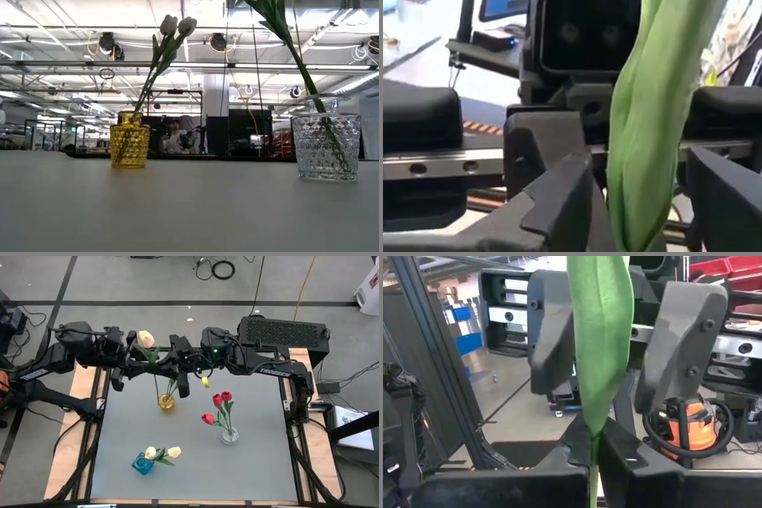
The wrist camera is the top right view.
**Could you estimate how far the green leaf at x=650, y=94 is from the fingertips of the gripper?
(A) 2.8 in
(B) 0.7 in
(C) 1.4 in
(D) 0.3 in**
(C) 1.4 in

